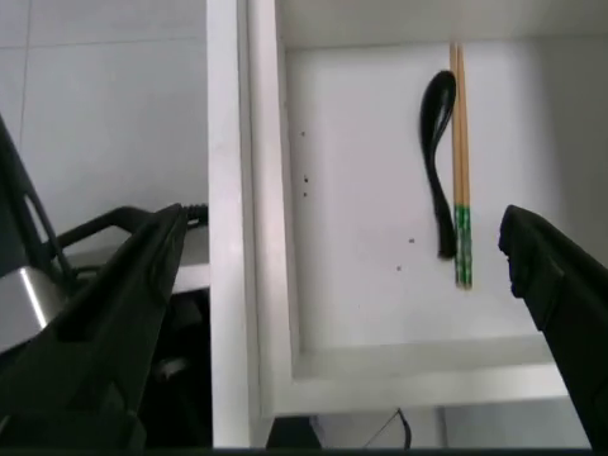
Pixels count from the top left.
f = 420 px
(1) How much further from the lens than the point at <43, 298> is the spoon seen at <433, 138>?
Solution: Approximately 0.076 m.
(2) Depth of the point at <232, 36> from the viewer?
Solution: Approximately 0.228 m.
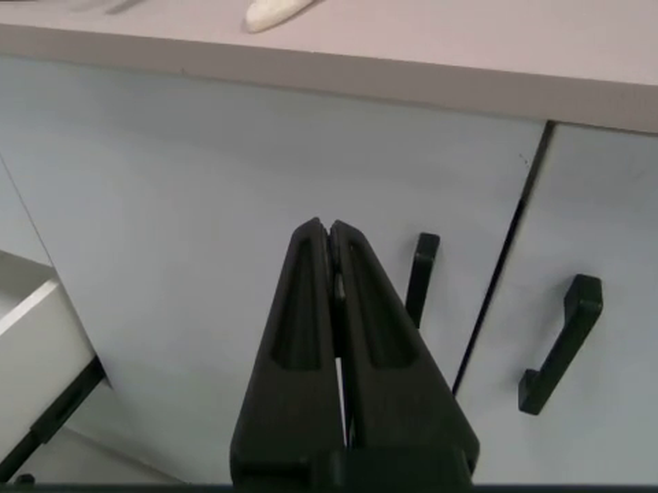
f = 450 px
(3) Depth of the point at <336, 74> from the viewer?
Solution: Approximately 0.219 m.
